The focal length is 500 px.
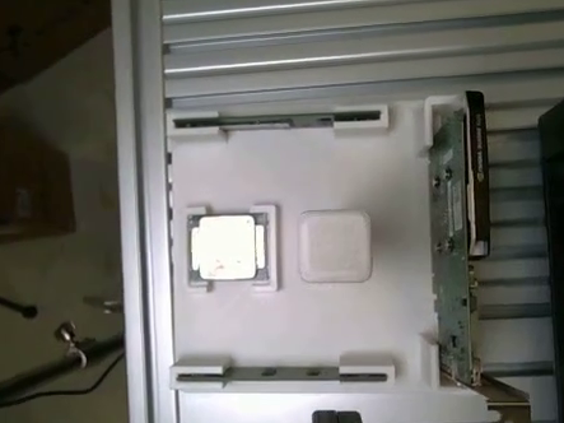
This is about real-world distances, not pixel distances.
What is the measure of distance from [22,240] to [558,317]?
1.289m

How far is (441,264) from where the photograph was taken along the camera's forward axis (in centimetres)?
29.8

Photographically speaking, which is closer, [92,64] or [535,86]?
[535,86]

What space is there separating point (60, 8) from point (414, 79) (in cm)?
109.3

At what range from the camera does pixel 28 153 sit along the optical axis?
1126 mm

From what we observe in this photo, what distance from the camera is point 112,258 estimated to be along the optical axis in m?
1.259

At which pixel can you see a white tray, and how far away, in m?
[402, 347], 0.326 m

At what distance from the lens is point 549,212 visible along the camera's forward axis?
1.032 ft

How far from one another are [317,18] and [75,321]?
1130 millimetres

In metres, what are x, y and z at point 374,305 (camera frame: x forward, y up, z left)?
(0.330, -0.063, -0.062)

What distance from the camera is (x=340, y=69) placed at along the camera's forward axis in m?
0.357

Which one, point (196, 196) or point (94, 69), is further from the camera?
point (94, 69)

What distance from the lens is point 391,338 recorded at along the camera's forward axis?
12.90 inches

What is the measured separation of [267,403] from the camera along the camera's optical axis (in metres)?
0.344

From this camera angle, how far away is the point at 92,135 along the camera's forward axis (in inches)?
51.09

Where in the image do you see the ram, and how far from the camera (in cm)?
[282,373], 32.3 cm

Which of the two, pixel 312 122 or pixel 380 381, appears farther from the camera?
pixel 312 122

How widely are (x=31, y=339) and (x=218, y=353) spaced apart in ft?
3.711

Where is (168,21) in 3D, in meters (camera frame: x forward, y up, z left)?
(0.377, 0.140, 0.083)
